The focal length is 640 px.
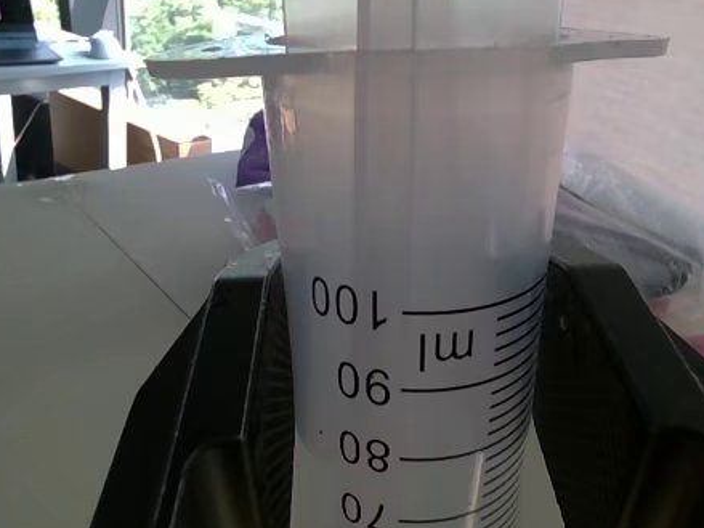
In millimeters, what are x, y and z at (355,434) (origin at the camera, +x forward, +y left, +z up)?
(80, 0, -21)

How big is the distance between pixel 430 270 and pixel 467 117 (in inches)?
0.66

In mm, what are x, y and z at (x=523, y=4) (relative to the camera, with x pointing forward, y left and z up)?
(68, -19, 28)

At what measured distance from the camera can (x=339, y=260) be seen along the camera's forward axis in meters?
0.073

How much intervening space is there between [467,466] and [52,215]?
514 millimetres

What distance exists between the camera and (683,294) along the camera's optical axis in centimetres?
42.5

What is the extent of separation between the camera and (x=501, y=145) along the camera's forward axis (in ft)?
0.222

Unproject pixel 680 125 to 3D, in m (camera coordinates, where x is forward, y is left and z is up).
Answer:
(0.711, -0.369, 0.155)

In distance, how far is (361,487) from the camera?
0.083m

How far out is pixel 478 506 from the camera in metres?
0.086

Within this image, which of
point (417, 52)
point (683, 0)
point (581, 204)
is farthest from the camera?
point (683, 0)

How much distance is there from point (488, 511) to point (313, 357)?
0.108ft

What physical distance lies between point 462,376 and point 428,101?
3.2 cm

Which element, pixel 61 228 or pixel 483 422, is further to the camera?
pixel 61 228

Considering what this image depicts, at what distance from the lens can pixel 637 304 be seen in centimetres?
7.4

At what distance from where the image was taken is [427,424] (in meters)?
0.077

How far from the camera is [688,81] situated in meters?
0.693

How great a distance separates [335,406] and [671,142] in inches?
29.82

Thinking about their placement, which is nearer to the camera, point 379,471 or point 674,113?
point 379,471

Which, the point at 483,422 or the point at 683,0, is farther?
the point at 683,0

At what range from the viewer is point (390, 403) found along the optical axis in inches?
3.01

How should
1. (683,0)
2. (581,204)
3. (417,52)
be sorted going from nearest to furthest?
(417,52)
(581,204)
(683,0)

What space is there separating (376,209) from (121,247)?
45.4 centimetres
